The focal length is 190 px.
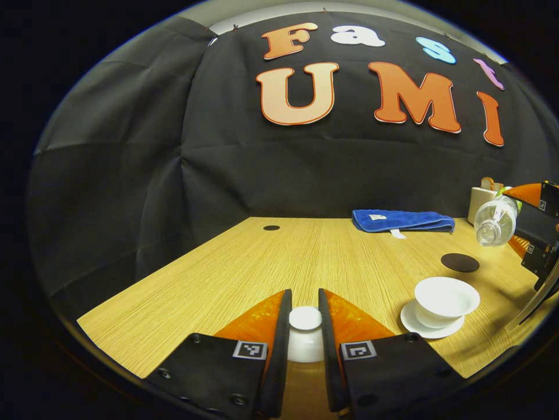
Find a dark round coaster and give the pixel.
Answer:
[459, 262]

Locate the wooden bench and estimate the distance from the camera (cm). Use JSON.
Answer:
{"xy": [255, 262], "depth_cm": 38.4}

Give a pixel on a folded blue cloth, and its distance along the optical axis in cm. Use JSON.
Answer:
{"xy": [402, 220], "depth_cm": 51.7}

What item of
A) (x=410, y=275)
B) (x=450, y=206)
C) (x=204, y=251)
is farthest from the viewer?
(x=450, y=206)

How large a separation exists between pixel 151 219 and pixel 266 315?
613mm

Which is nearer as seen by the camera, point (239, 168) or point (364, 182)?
point (364, 182)

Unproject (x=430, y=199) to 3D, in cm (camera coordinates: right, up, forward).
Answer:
(56.4, 5.2, 53.3)

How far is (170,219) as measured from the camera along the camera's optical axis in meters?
0.61

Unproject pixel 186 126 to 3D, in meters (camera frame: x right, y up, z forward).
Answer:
(-0.386, 0.375, 0.616)

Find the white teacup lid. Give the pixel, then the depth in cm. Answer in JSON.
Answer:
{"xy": [305, 333], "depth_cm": 8.9}

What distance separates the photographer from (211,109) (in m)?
0.62

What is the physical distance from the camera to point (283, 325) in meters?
0.09

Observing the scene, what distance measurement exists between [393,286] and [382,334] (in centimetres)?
23.5

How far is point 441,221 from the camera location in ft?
1.40

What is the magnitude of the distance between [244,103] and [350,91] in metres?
0.41

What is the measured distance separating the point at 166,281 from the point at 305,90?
2.537ft

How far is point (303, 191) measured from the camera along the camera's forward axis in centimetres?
69.0

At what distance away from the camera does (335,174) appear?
0.64 metres

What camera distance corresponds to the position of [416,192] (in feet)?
1.81

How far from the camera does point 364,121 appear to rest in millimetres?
538

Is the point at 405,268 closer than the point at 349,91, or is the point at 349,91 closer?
the point at 405,268
